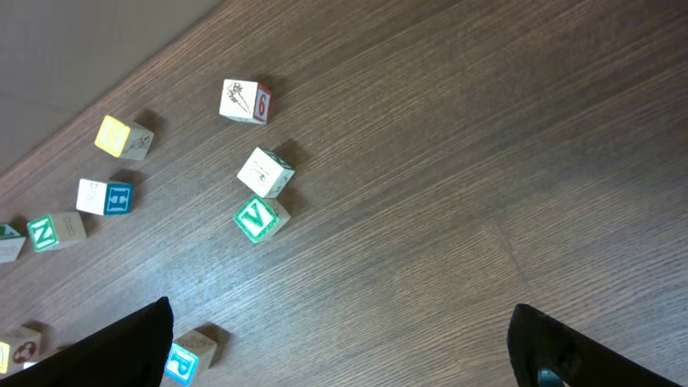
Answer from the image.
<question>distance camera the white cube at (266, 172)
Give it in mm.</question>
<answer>The depth is 278 mm.</answer>
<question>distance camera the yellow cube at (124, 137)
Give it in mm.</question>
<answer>The depth is 305 mm.</answer>
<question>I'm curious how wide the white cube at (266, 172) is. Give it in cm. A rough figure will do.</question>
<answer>Best guess: 4 cm.</answer>
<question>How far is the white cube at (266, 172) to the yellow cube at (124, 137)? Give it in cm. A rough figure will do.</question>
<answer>Best guess: 14 cm.</answer>
